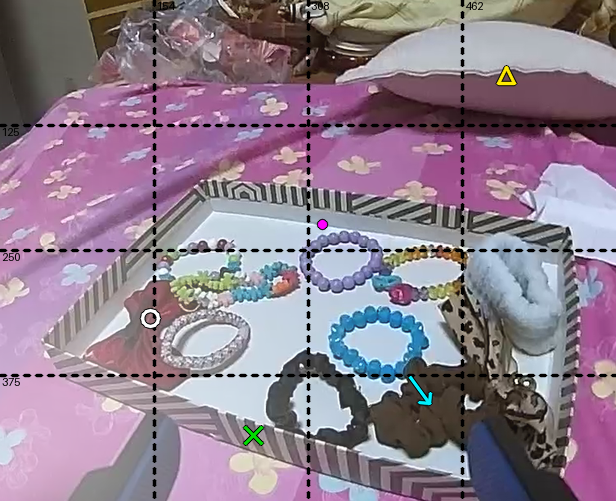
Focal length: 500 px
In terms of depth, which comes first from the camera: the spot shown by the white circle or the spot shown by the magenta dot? the spot shown by the white circle
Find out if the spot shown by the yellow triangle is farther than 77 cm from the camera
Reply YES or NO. NO
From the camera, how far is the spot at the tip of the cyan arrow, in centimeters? 25.9 cm
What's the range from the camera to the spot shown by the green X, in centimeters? 24.9 cm
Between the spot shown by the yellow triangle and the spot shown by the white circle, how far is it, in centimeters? 44.2 cm
